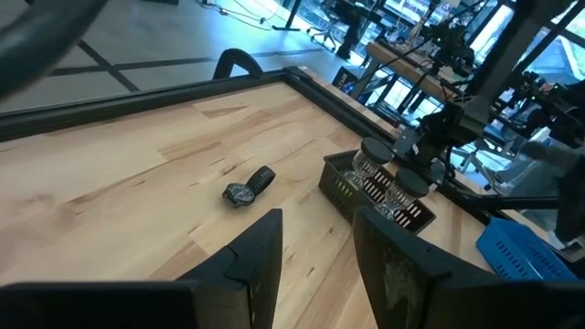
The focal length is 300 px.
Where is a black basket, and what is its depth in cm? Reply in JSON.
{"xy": [413, 218], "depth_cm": 44.5}
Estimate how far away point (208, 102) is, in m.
0.498
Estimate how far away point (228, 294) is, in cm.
4.4
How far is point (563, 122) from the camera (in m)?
1.483
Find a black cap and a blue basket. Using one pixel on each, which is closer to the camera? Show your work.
Black cap: pixel (375, 149), depth: about 39.6 cm
Blue basket: pixel (521, 259), depth: about 44.8 cm
Compare the depths: 39.6 < 44.8
Closer: black cap
